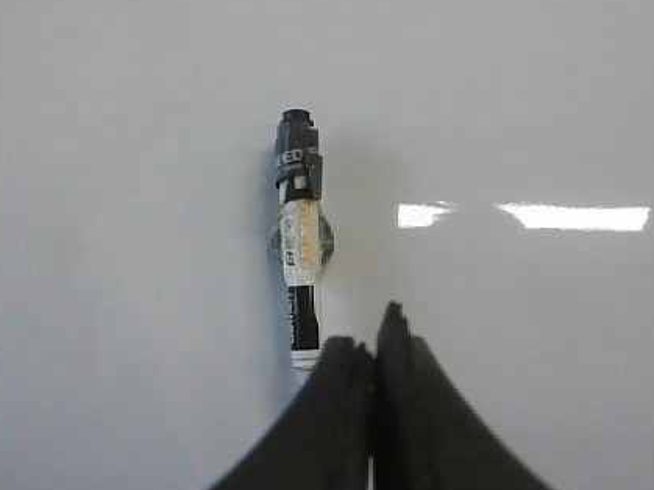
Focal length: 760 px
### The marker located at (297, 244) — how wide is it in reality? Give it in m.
0.018

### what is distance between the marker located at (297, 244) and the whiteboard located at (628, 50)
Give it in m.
0.190

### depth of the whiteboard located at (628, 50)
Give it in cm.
38.1

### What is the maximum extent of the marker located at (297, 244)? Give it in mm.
123

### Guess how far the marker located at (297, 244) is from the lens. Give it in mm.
342

